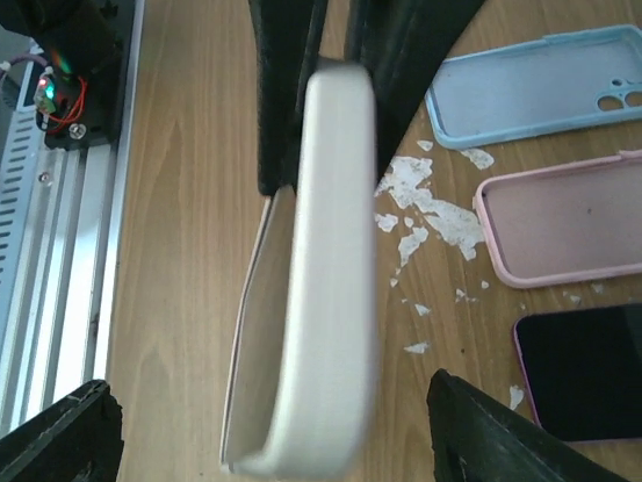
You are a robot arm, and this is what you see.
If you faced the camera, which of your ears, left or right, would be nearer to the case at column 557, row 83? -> left
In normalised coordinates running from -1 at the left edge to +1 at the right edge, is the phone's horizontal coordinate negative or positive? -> positive
